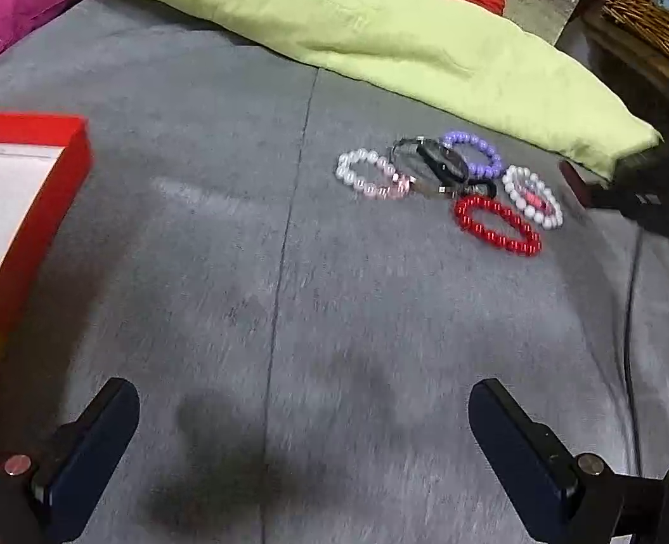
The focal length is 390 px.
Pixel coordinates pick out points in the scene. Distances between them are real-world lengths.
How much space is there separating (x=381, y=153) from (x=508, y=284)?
127mm

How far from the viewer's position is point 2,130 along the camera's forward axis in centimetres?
15.0

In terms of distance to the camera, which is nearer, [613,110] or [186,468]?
[186,468]

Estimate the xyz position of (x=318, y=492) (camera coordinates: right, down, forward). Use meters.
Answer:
(-0.005, 0.080, 0.126)

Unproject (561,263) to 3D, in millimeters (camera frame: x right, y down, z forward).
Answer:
(174, -6, 261)

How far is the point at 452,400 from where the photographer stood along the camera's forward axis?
165mm

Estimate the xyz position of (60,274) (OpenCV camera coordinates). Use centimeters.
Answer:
(-12.0, 0.1, 14.1)

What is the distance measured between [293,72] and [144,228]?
0.745 feet

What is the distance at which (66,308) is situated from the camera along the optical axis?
13.4cm

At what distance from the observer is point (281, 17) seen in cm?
30.1

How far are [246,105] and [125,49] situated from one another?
146 mm

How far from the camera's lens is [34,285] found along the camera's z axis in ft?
0.436

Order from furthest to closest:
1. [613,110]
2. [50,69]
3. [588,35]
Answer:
[588,35], [613,110], [50,69]

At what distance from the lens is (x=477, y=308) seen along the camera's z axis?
204 mm

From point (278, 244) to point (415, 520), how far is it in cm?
14.2

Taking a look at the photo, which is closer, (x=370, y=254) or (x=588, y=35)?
(x=370, y=254)

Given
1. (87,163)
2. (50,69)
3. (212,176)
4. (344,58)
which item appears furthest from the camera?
(344,58)

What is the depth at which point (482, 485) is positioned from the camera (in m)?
0.142

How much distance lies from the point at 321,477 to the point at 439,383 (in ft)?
0.230

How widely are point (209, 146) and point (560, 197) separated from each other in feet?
1.056

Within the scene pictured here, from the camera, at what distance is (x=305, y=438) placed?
0.450 ft

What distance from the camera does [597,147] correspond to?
0.395 metres

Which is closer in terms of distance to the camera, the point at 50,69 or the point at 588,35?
the point at 50,69
